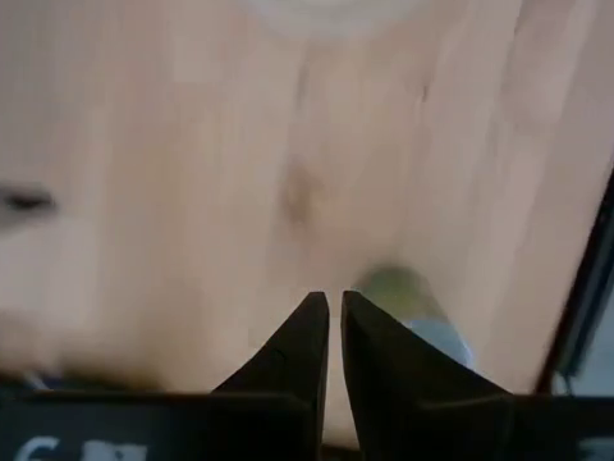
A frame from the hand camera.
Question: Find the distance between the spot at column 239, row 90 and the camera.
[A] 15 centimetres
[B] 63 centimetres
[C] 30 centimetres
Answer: [C] 30 centimetres

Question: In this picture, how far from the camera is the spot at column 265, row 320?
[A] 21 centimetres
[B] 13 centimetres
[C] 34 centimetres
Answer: [C] 34 centimetres

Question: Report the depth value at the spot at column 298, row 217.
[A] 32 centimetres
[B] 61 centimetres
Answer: [A] 32 centimetres

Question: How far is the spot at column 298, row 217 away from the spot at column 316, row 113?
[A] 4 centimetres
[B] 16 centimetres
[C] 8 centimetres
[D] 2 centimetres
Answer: [C] 8 centimetres

